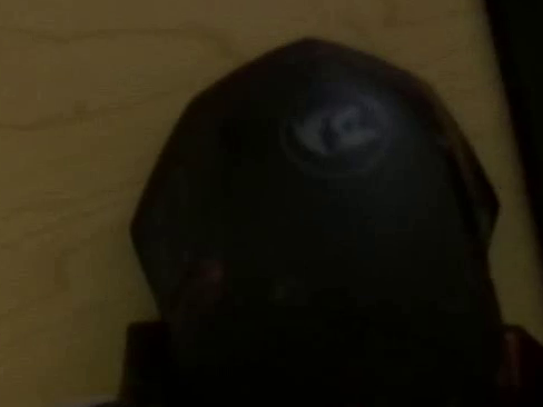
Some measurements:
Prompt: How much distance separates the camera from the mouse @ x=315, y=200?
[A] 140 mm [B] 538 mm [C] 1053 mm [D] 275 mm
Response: A

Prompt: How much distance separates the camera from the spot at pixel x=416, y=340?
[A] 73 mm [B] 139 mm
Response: B

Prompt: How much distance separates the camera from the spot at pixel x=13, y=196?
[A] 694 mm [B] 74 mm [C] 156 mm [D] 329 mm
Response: C

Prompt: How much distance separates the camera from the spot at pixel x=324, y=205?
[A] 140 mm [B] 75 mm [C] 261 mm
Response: A

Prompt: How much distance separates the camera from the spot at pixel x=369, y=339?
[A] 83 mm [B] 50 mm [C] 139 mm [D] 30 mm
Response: C

